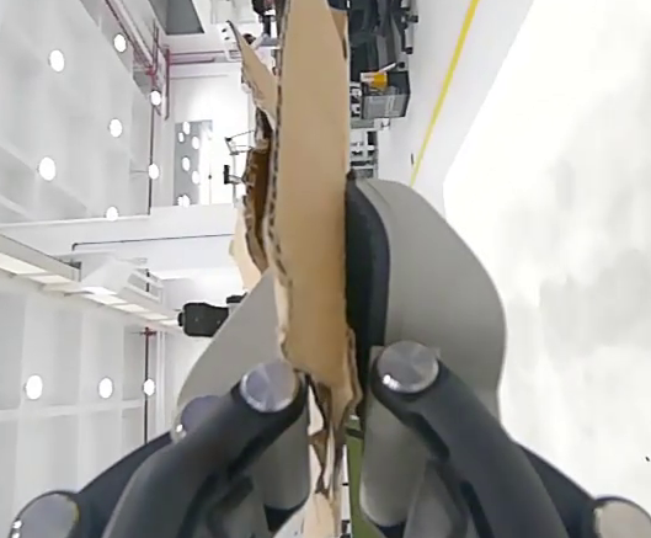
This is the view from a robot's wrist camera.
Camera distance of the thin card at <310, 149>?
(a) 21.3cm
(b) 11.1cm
(b)
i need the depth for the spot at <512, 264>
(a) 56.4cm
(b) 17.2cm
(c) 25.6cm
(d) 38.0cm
(a)
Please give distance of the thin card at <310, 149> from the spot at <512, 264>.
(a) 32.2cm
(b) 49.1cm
(b)
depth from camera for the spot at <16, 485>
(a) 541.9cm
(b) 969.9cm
(a)
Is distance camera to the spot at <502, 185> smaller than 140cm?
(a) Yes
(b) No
(a)
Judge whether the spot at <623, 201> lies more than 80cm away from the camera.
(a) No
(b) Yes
(a)
